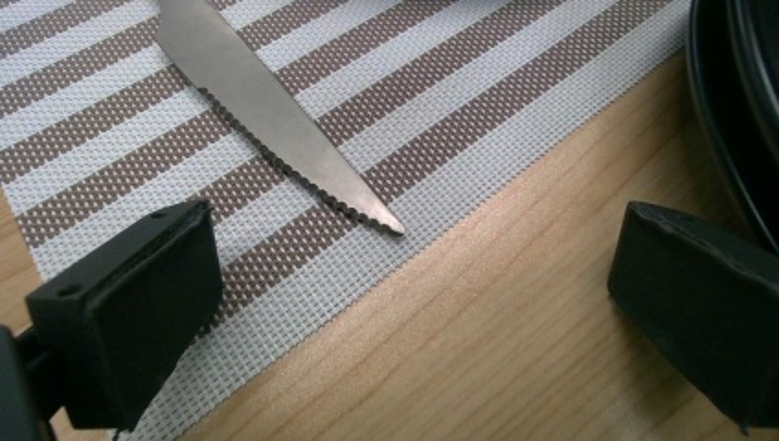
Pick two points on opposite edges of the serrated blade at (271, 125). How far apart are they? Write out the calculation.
Actual size ≈ 1.6 cm
Endpoints: (256, 139), (296, 103)
Size in the image = √((296 − 256)² + (139 − 103)²) = 54 px
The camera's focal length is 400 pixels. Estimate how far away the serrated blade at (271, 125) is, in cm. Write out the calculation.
Distance = focal length × actual size ÷ size in the image = 400 × 1.6 ÷ 54 = 11.9 cm
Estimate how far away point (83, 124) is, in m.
0.114
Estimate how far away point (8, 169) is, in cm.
10.8
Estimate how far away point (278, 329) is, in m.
0.092
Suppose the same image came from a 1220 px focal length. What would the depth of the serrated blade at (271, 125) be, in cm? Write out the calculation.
Distance = focal length × actual size ÷ size in the image = 1220 × 1.6 ÷ 54 = 36.1 cm
